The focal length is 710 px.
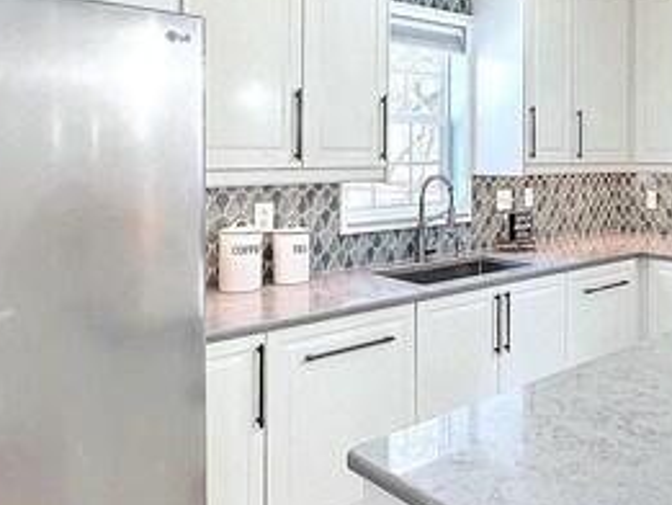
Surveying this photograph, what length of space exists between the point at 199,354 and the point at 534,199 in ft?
8.42

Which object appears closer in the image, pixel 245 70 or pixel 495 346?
pixel 245 70

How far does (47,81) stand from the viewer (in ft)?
5.41

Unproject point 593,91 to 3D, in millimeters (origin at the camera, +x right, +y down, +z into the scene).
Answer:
(1464, -910, 3740)

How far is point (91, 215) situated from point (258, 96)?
1.03 meters

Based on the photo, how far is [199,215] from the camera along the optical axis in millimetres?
1893

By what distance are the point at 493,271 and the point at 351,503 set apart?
1.21 meters

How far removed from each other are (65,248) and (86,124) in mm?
272

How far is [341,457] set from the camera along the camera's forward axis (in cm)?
272

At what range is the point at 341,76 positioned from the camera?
2805 mm

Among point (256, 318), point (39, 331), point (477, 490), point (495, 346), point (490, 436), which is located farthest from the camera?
point (495, 346)

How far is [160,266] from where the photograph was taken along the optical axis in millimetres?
1850

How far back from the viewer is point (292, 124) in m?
2.72

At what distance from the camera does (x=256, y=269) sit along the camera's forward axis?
287cm

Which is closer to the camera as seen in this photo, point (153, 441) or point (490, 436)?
point (490, 436)

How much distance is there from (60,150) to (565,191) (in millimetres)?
3121

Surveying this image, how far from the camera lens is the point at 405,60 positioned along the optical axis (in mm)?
3506

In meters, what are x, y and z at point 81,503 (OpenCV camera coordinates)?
(-0.52, 0.53, 1.82)

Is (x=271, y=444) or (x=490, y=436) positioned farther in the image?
(x=271, y=444)

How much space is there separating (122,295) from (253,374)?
74cm

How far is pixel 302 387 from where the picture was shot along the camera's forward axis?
256 centimetres

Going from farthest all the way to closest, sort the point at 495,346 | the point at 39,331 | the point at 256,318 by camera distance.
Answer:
the point at 495,346, the point at 256,318, the point at 39,331

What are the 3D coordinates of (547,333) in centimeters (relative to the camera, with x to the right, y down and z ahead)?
(101, 38, 328)
